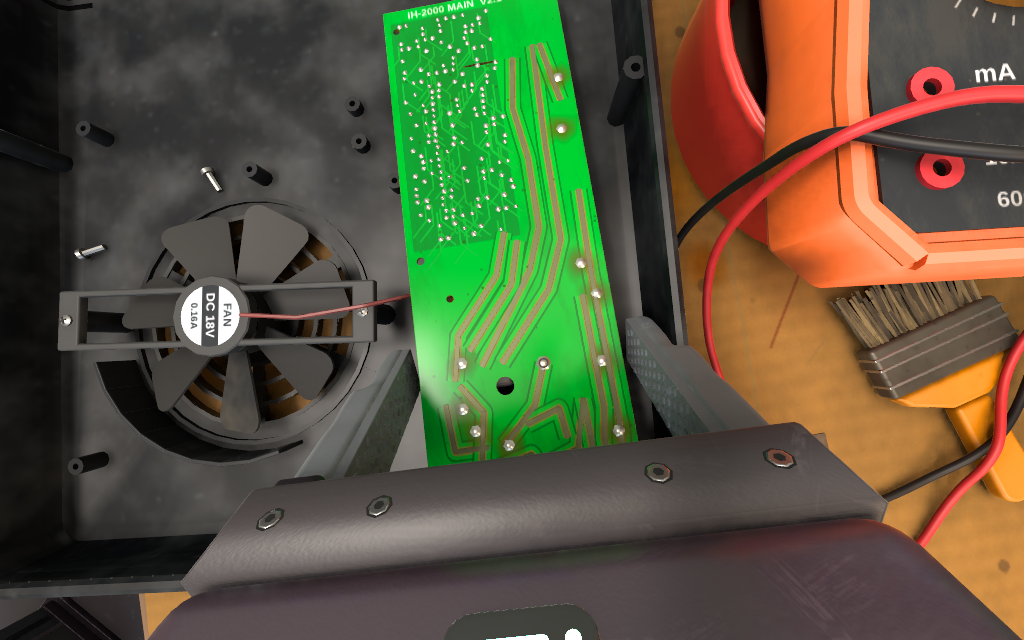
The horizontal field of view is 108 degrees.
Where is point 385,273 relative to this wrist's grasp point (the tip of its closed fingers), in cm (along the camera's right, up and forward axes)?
(-6.6, 3.8, 2.4)

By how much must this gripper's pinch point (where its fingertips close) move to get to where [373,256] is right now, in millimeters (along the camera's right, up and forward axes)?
(-73, 46, 25)

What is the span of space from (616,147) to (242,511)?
0.636 feet

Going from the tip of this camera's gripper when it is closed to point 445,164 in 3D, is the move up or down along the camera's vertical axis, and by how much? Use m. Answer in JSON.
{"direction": "up", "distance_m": 0.083}

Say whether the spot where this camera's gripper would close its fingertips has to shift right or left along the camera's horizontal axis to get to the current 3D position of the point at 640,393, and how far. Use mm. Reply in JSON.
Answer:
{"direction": "right", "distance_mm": 57}

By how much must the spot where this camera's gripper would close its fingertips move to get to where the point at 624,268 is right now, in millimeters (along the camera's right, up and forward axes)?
(51, 39, 17)

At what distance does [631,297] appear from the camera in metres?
0.179

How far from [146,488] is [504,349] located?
19.8 cm

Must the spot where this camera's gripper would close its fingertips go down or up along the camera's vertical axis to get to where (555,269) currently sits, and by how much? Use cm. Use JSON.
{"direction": "up", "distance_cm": 3.5}

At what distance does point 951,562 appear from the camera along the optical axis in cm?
16.9

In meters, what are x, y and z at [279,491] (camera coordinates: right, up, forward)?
(-0.047, -0.035, 0.076)

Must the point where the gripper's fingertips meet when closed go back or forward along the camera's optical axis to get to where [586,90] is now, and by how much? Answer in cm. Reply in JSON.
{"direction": "forward", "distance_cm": 2.3}

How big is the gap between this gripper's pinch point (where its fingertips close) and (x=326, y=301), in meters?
0.096

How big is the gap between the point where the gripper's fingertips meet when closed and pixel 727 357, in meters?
0.101

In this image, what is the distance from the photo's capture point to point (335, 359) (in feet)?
0.611

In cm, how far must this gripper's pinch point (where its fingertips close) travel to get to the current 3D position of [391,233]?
9.0

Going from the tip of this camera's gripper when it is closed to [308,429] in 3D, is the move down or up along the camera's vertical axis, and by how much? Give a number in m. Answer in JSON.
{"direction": "down", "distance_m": 0.039}

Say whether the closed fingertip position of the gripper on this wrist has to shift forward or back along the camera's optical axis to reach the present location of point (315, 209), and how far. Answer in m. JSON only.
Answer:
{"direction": "forward", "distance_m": 0.028}

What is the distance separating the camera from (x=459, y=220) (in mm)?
161

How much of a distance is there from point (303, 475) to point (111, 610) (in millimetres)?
778
